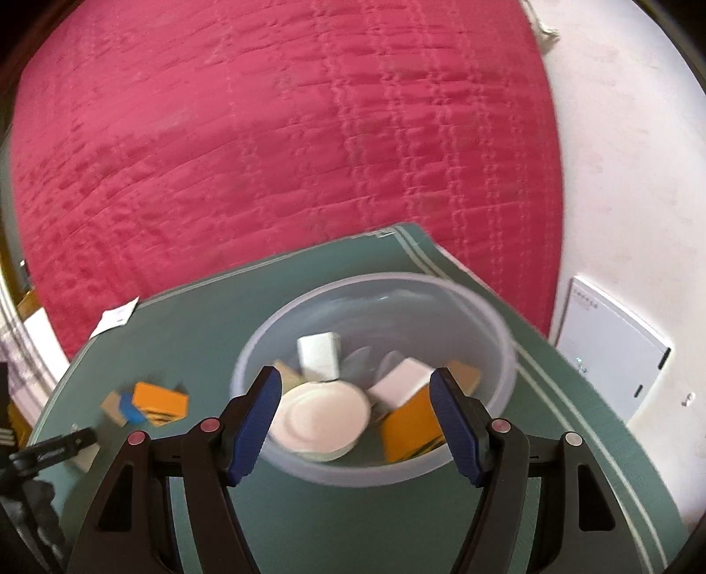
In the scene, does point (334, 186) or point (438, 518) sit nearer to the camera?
point (438, 518)

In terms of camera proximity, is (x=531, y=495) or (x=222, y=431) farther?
(x=531, y=495)

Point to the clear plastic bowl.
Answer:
(379,281)

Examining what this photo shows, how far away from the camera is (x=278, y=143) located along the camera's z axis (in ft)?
1.428

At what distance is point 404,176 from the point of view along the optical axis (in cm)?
49.8

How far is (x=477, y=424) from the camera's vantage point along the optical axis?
7.2cm

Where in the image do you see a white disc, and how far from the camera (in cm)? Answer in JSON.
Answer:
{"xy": [324, 413], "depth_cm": 16.6}

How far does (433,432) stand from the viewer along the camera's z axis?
127 millimetres

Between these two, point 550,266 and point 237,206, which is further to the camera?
point 550,266

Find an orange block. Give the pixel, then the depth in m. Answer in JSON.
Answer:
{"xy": [410, 428], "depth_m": 0.138}

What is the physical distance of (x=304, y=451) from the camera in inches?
5.56

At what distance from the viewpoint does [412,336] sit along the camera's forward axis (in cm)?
25.4

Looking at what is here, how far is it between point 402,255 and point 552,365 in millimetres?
276

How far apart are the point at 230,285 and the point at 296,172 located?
0.803ft

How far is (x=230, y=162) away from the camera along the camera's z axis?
1.430 feet

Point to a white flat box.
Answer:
[613,349]

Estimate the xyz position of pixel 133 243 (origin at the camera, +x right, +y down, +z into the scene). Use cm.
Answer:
(-50.4, -12.7, 45.7)

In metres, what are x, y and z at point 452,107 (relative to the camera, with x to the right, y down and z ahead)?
(0.201, -0.397, 0.435)

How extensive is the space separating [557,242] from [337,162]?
2.102 ft

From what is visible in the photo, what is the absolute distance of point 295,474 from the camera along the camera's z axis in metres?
0.129

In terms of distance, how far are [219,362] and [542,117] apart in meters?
0.842
